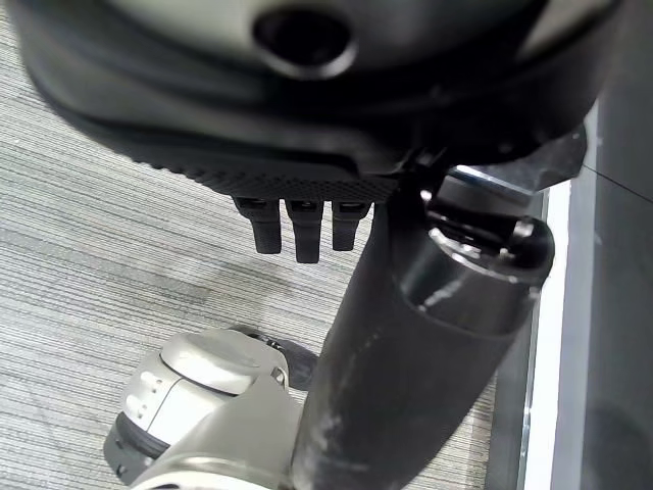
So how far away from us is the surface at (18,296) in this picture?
approximately 423 millimetres
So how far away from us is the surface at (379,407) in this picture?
approximately 79 millimetres
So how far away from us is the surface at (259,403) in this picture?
approximately 177 millimetres
